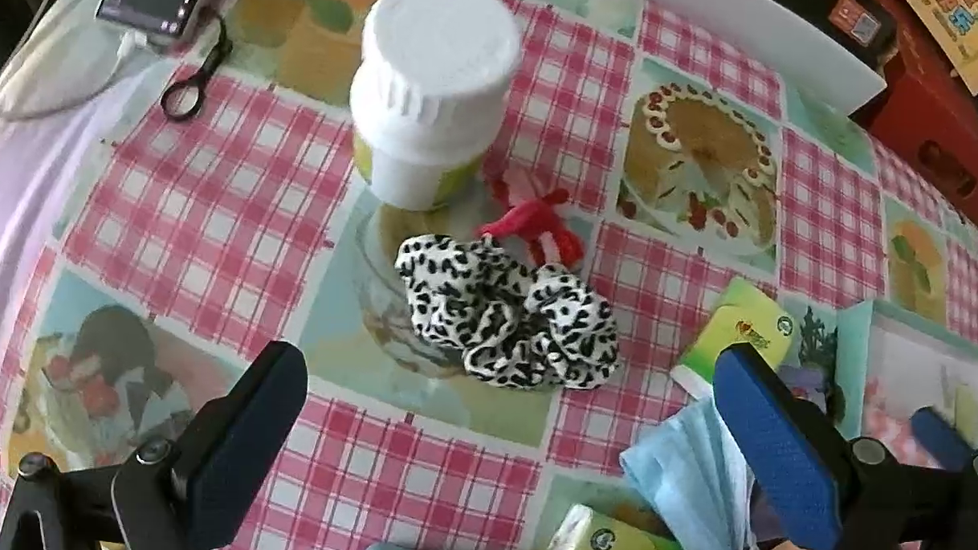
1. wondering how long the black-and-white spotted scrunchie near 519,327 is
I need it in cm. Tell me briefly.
Probably 9.9 cm.
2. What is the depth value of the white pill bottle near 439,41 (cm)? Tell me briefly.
Maybe 14.4 cm.
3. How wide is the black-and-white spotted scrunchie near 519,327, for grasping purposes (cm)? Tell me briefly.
4.9 cm or so.
